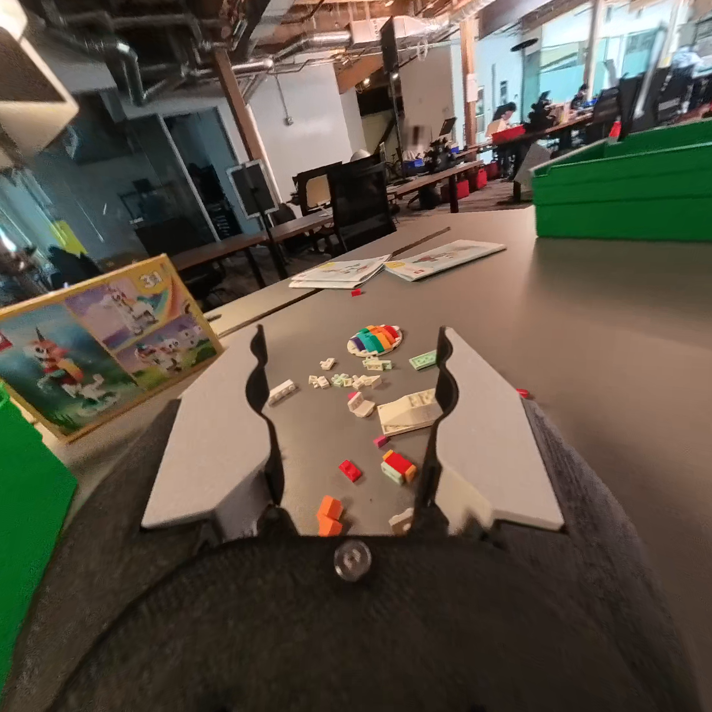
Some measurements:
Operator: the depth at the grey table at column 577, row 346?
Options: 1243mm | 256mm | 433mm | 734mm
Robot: 256mm
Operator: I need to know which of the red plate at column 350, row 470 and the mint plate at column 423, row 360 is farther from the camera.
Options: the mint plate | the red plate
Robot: the mint plate
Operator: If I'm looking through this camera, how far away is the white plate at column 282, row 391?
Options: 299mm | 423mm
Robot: 299mm
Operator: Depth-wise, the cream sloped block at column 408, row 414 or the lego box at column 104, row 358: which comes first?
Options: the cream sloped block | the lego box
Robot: the cream sloped block
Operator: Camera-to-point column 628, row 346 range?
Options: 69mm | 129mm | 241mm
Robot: 241mm
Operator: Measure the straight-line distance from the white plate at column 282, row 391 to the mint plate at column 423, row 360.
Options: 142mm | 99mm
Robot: 142mm
